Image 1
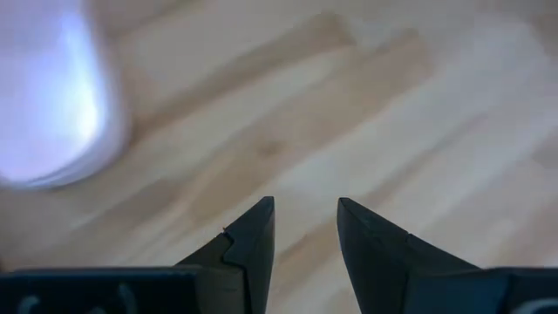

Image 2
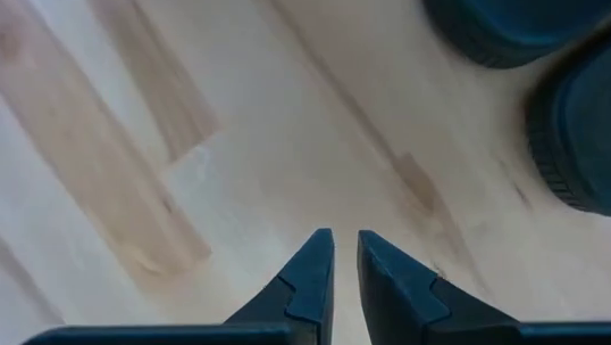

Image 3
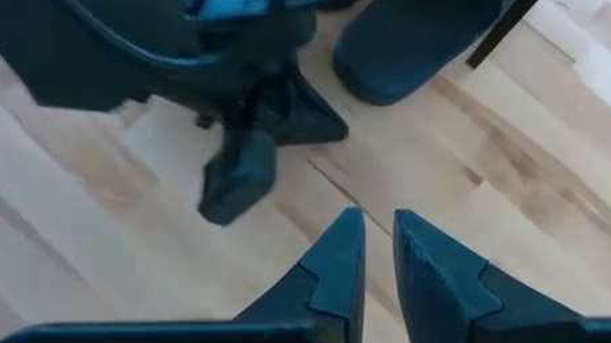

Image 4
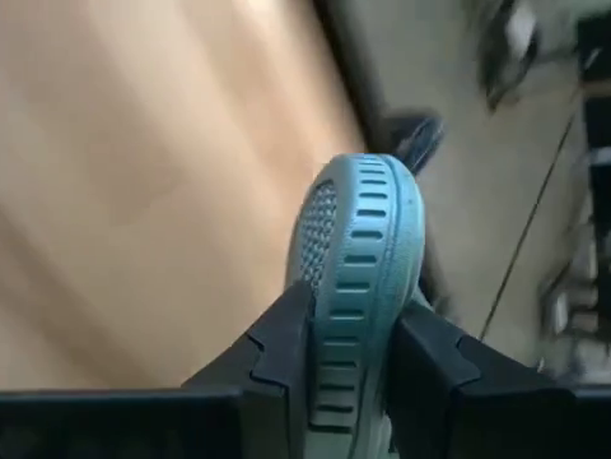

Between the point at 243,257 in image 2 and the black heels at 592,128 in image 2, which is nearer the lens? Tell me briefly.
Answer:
The black heels at 592,128 in image 2.
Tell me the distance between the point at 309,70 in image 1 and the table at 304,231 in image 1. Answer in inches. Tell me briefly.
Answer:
Somewhere around 4.7 inches.
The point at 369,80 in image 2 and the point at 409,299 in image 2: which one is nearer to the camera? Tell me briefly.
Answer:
the point at 409,299 in image 2
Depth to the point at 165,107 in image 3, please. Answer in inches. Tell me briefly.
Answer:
Estimated at 14.2 inches.
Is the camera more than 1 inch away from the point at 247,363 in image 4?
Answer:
yes
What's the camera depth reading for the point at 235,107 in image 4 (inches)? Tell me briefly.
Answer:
9.2 inches.
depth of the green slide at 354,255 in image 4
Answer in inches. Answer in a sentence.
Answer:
It's about 3.3 inches away.
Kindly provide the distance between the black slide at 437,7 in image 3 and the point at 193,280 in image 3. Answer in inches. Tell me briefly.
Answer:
~11.2 inches
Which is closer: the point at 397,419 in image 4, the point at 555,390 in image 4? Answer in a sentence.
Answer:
I'd say the point at 555,390 in image 4.
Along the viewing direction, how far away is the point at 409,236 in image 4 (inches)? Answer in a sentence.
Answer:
I'd estimate 3.4 inches.
